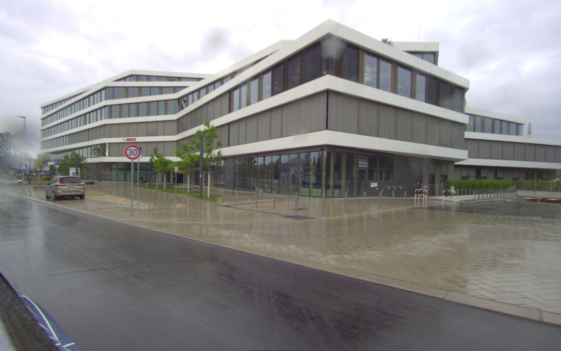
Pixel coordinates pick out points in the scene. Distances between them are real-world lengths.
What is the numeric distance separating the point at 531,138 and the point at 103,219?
216ft

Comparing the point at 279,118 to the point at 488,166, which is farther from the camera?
the point at 488,166

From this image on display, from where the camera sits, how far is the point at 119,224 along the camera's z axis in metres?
9.65

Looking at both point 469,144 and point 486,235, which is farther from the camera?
point 469,144

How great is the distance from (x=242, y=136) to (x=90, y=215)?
24319 millimetres

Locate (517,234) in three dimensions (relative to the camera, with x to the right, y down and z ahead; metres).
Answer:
(6.40, 1.55, 7.74)

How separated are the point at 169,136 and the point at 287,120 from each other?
40.8 metres

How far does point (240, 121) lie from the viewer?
35.6 m

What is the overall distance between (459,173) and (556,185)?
12.3 meters

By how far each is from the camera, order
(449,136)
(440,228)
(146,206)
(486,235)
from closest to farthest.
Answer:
(486,235), (440,228), (146,206), (449,136)

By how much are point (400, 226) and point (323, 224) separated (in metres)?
3.20

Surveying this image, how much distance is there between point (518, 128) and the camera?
56.1 meters

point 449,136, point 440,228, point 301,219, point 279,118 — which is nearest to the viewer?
point 440,228

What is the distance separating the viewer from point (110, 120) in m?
67.0

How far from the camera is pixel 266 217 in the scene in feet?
39.2

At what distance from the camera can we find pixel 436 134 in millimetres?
32425

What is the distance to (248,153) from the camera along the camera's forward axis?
109 feet

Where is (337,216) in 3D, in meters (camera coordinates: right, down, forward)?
(2.55, 1.71, 12.13)

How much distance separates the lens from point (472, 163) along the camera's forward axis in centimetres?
4753

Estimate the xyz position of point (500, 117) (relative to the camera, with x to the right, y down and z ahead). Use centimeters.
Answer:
(4037, -1003, 5247)

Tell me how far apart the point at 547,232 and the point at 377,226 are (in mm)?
4589

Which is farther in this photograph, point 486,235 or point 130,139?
point 130,139

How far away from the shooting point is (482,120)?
51.0 m
